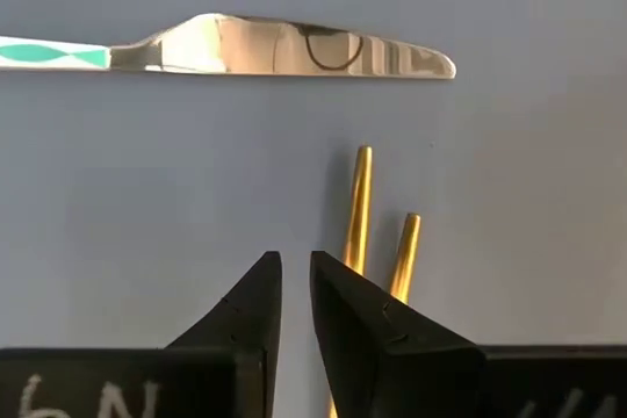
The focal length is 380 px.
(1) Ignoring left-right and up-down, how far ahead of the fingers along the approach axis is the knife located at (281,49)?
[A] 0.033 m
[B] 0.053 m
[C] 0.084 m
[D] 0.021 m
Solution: A
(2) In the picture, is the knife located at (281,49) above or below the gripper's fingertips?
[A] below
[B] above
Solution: B
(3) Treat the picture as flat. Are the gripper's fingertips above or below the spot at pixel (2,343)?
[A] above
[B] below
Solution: A
